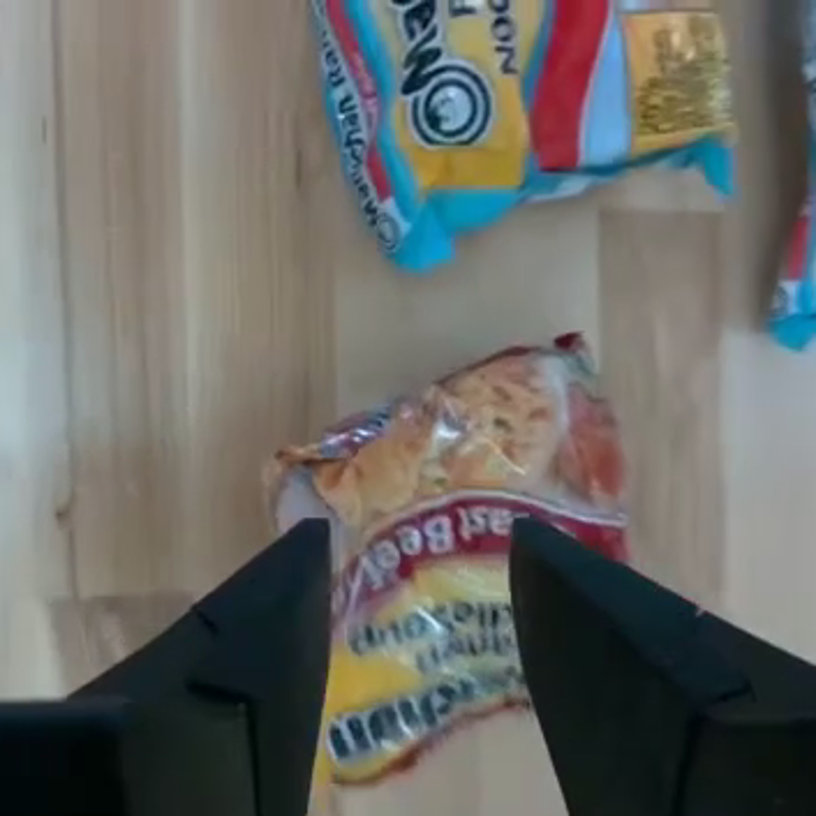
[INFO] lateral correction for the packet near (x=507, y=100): right
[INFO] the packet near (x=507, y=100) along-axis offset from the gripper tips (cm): 11
